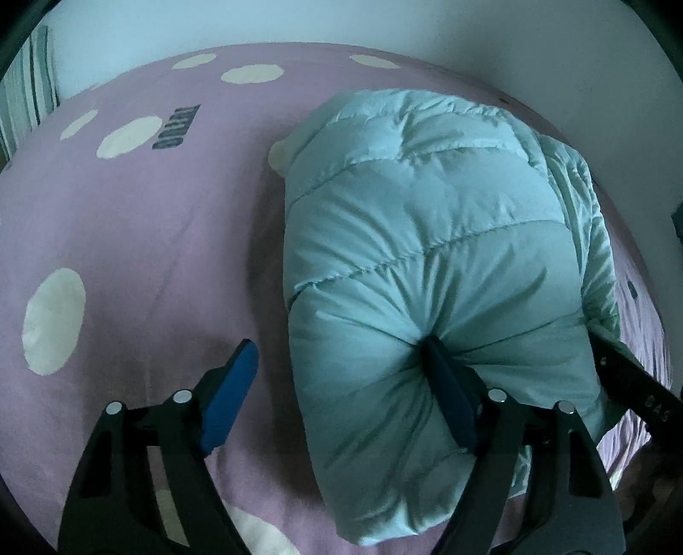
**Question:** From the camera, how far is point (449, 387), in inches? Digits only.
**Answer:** 3.1

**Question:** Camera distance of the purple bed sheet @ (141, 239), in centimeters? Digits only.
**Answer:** 15.6

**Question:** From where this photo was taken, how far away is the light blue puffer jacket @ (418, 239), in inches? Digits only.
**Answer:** 3.9

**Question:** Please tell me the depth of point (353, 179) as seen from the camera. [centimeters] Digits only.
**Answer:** 10.5

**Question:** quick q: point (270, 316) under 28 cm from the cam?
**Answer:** yep

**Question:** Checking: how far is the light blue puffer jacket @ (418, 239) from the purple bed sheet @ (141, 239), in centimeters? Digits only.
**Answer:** 19.1

